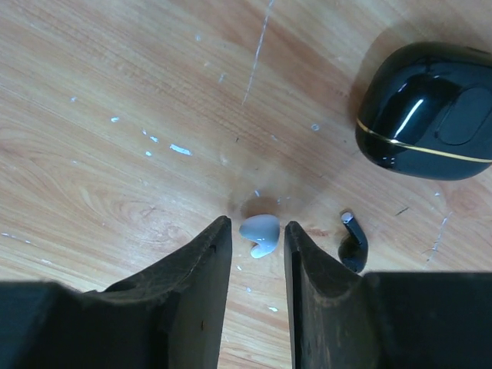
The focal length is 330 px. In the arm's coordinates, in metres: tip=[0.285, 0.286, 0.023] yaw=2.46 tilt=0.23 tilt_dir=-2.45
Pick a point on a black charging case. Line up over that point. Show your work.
Black charging case: at (449, 100)
Where the gripper would land: (257, 222)
Gap right in the image ≈ 0.060 m
Gap up in the image ≈ 0.064 m
Image right, in the arm's axes = (cos(yaw), sin(yaw)) = (cos(2.46), sin(2.46)) = (-0.777, 0.630)
Image up, in the arm's axes = (-sin(yaw), cos(yaw)) = (-0.630, -0.777)
Move = gap right × image right + gap up × image up = 0.060 × (-0.777, 0.630) + 0.064 × (-0.630, -0.777) = (-0.087, -0.012) m
Target = tip + move = (0.285, 0.286) + (-0.087, -0.012) = (0.198, 0.274) m
Length of the move = √((-0.087)² + (-0.012)²) = 0.088 m
Lined up before the move (within 0.02 m)? 0.088 ≥ 0.02, so no
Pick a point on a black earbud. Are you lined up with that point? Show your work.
Black earbud: at (354, 247)
Where the gripper would land: (257, 222)
Gap right in the image ≈ 0.048 m
Gap up in the image ≈ -0.021 m
Image right, in the arm's axes = (cos(yaw), sin(yaw)) = (cos(2.46), sin(2.46)) = (-0.777, 0.630)
Image up, in the arm's axes = (-sin(yaw), cos(yaw)) = (-0.630, -0.777)
Move = gap right × image right + gap up × image up = 0.048 × (-0.777, 0.630) + (-0.021) × (-0.630, -0.777) = (-0.024, 0.047) m
Target = tip + move = (0.285, 0.286) + (-0.024, 0.047) = (0.261, 0.333) m
Length of the move = √((-0.024)² + 0.047²) = 0.053 m
Lined up (within 0.02 m)? 0.053 ≥ 0.02, so no
